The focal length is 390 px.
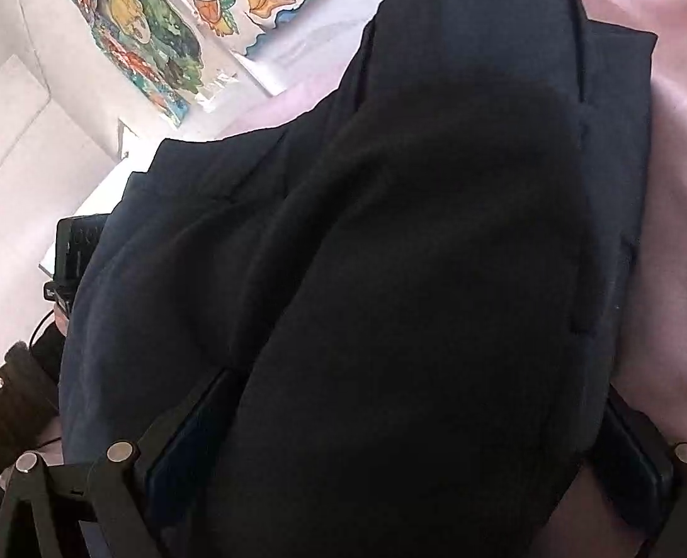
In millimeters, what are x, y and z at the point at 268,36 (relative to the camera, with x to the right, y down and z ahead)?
(-104, -297, 404)

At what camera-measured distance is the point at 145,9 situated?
0.479 metres

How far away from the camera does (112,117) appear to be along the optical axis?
3.939ft

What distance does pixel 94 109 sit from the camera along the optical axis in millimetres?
1240

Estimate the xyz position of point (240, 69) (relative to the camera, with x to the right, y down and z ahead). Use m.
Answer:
(-0.169, -0.315, 0.514)

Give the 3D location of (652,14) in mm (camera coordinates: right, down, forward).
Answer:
(132, -118, 97)

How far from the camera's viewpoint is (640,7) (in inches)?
4.05

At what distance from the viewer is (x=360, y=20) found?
32.8cm

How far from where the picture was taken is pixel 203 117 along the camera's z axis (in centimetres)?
74.4

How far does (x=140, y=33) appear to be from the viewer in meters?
0.554

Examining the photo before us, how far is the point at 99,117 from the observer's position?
1306 millimetres

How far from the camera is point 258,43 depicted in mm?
427

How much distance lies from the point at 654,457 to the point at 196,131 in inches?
38.45
